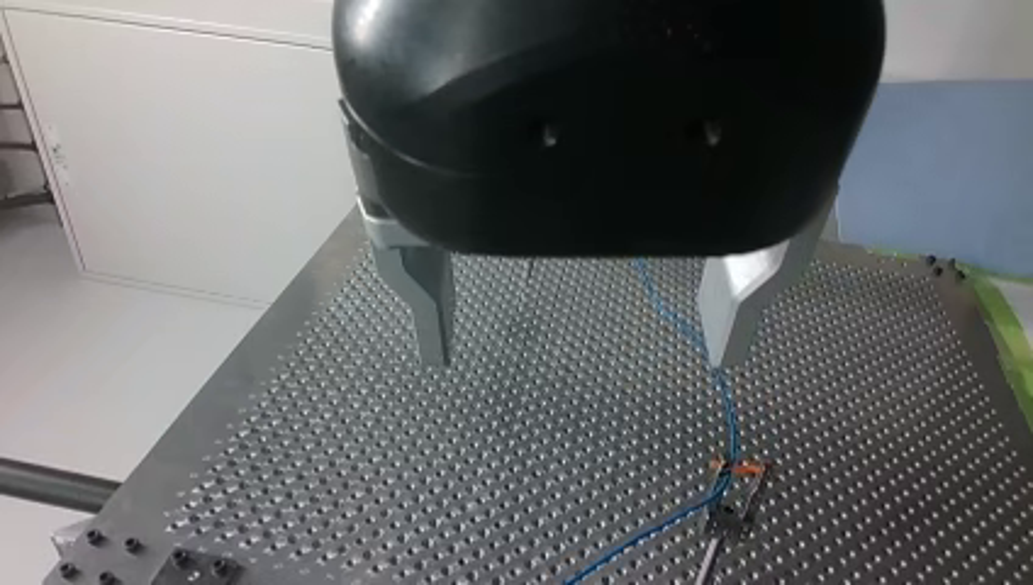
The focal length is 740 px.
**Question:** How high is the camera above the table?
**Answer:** It's 48.1 centimetres up.

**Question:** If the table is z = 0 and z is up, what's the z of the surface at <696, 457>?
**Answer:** It's 0.0 centimetres up.

